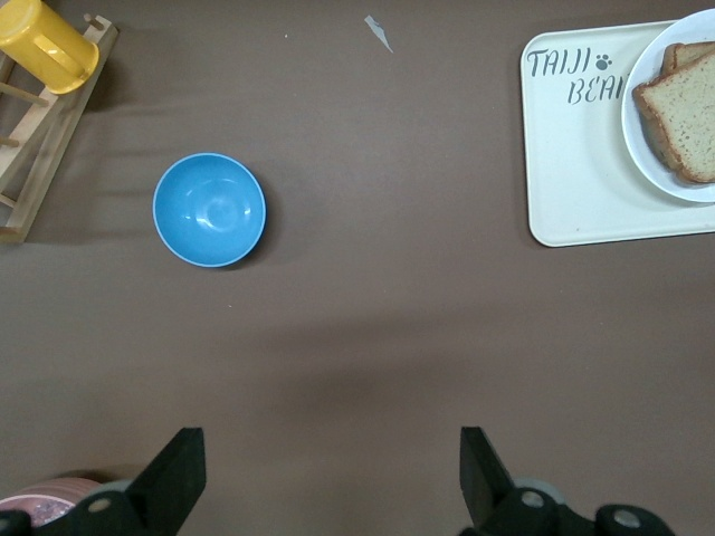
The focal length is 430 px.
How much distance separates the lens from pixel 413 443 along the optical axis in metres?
0.596

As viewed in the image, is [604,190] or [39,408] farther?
[39,408]

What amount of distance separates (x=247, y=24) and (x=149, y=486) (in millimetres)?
570

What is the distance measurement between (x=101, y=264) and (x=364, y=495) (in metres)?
0.480

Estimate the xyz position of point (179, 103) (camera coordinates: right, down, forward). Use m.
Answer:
(-0.232, -0.217, 0.550)

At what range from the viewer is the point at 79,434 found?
23.57 inches

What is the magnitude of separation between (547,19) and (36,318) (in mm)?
776

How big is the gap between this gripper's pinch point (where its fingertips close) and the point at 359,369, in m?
0.427

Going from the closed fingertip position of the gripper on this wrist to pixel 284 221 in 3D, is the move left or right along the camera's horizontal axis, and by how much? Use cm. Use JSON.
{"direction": "left", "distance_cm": 9.0}

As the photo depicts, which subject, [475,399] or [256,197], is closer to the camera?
[256,197]

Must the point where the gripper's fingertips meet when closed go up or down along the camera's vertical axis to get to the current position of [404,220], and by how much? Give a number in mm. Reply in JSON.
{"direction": "up", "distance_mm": 130}

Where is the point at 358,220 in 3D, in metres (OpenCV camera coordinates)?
(-0.004, -0.068, 0.564)

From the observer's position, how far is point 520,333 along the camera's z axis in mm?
579

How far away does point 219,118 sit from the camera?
1.810 feet

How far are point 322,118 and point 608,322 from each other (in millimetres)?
463

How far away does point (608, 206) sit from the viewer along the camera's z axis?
22.06 inches

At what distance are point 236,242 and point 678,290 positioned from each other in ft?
1.919

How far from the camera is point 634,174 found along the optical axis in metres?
0.558

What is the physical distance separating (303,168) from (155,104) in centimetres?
20.5

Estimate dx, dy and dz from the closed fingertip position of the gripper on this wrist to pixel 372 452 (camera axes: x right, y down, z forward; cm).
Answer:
(2.6, 18.7, 43.4)

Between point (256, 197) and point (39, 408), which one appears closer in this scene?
point (256, 197)

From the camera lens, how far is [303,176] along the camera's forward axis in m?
0.559

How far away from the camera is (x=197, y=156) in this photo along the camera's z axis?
507 millimetres

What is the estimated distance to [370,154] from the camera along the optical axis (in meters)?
0.555

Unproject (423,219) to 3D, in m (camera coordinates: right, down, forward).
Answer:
(0.082, -0.070, 0.564)
